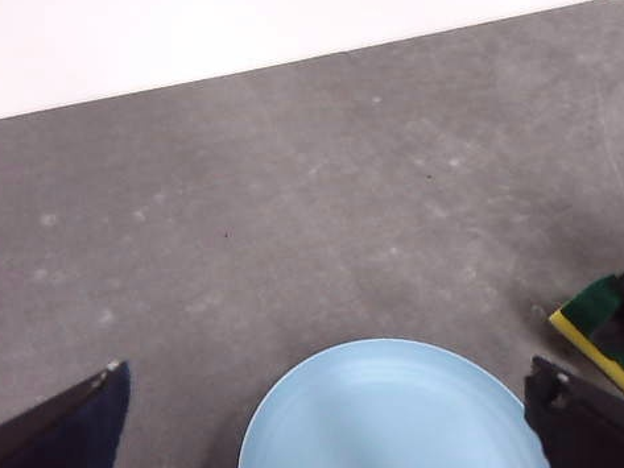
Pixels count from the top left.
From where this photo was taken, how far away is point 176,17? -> 0.706 metres
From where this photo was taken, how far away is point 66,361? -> 0.457 metres
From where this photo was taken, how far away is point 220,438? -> 0.411 metres
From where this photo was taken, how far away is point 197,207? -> 0.594 metres
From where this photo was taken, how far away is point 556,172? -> 0.652 metres
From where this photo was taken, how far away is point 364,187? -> 0.624 metres
